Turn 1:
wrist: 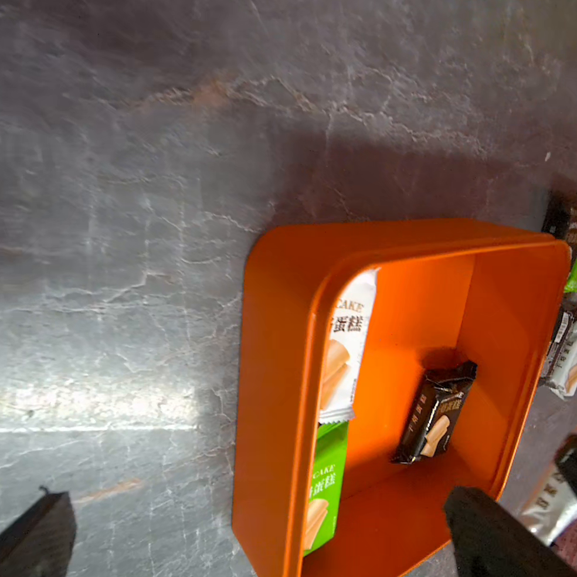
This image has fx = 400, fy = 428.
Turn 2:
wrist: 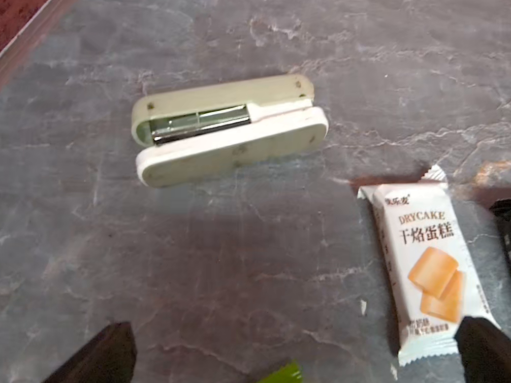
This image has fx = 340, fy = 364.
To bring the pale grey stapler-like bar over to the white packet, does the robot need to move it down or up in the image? down
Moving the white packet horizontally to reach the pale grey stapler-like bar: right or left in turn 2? left
